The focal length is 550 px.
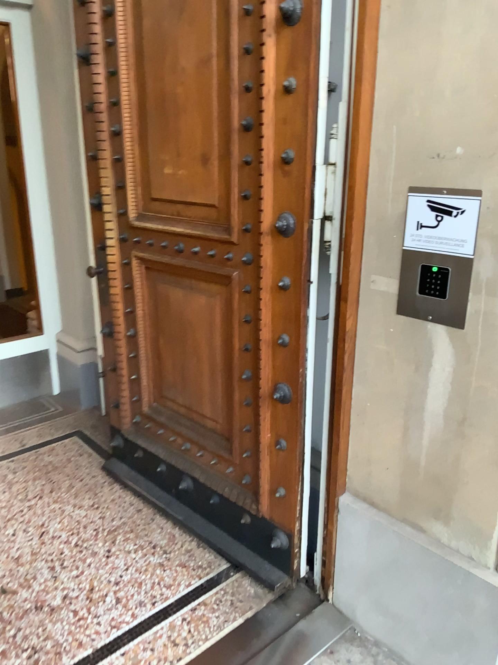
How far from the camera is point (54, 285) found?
11.4ft

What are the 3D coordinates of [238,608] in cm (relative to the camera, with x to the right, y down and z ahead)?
(-3, 100, 197)

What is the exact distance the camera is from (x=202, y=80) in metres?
1.86

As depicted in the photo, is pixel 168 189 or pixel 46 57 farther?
pixel 46 57

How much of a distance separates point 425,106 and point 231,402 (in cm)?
122

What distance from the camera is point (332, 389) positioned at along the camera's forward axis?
69.6 inches

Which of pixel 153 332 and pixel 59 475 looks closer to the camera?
pixel 153 332

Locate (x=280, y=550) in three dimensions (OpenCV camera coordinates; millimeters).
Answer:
(121, 848, 2082)

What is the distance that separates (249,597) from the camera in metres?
2.01

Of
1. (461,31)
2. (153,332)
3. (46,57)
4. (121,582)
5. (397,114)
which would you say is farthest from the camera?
(46,57)

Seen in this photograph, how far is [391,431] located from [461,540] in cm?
35

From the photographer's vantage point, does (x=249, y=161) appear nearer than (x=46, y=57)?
Yes

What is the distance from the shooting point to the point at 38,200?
3.31 meters

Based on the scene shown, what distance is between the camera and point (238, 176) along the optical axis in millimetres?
1840

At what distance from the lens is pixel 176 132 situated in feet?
6.59

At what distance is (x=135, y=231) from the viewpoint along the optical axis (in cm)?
228

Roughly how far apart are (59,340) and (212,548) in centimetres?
188

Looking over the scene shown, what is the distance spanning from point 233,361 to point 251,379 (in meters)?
0.11

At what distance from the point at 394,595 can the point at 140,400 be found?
133 cm

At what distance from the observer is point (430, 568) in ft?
5.33

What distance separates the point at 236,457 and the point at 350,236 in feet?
3.23

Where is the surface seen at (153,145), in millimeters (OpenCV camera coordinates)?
(-363, -687, 2115)

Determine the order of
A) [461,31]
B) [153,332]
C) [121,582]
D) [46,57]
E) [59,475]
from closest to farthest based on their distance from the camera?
[461,31] → [121,582] → [153,332] → [59,475] → [46,57]
